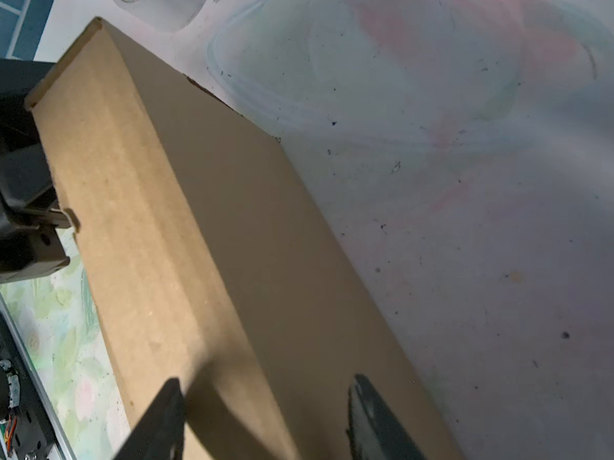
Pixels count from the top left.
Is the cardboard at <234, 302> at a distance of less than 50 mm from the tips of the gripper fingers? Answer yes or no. yes
